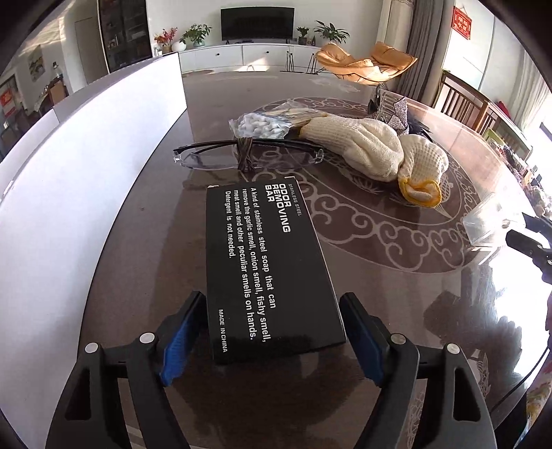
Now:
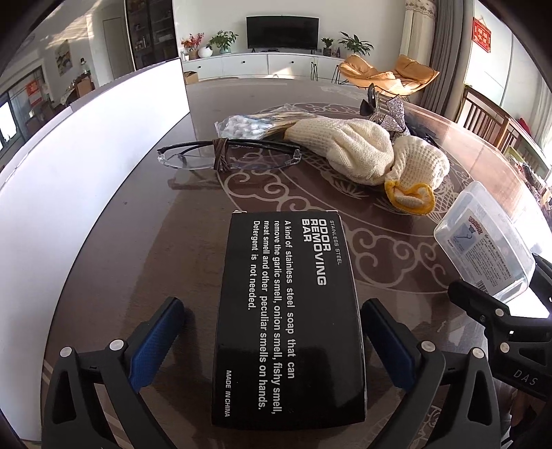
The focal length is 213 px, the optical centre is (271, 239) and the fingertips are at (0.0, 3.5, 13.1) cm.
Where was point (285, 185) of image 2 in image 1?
[311, 184]
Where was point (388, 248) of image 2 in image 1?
[408, 237]
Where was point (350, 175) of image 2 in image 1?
[368, 173]
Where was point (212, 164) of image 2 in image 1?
[236, 164]
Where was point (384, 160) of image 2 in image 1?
[397, 159]
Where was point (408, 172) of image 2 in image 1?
[415, 169]
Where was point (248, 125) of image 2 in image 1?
[267, 124]
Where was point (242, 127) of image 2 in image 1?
[262, 126]
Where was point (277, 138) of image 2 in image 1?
[294, 136]
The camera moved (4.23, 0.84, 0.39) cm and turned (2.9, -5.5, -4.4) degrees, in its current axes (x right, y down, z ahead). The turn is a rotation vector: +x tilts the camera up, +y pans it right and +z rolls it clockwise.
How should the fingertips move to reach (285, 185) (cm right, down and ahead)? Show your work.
Match in image 1: (311, 184)
Lens distortion: small
Without the rotation = (311, 184) rotated by (-2.9, 5.5, 4.4) degrees = (336, 198)
Parallax in x = 336 - 285 = 51 px
Pixels from centre = 336 - 271 = 65 px
Depth = (focal length * move right - pixels from centre * move ahead) / parallax = (213 * 4.23 - 65 * 0.39) / 51 = (900.99 - 25.35) / 51 = 875.64 / 51 = 17.2 cm
Right of the camera = (x - centre x) * depth / focal length = (285 - 271) * 17.2 / 213 = 1.1 cm
Down from the camera = (y - centre y) * depth / focal length = (185 - 239) * 17.2 / 213 = -4.4 cm
From the fingertips = (right, down, depth) - fingertips = (1.1, -4.4, 17.2) - (0.0, 3.5, 13.1) = (1.1, -7.9, 4.1) cm
Between the fingers? no
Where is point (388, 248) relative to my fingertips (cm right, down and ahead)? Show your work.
Match in image 1: (408, 237)
Lens distortion: too large to triangulate
Depth ~ 13.1 cm
Right of the camera ~ 8.2 cm
Down from the camera ~ 0.7 cm
From the fingertips = (right, down, depth) - fingertips = (8.2, 0.7, 13.1) - (0.0, 3.5, 13.1) = (8.2, -2.8, 0.0) cm
Between the fingers? no
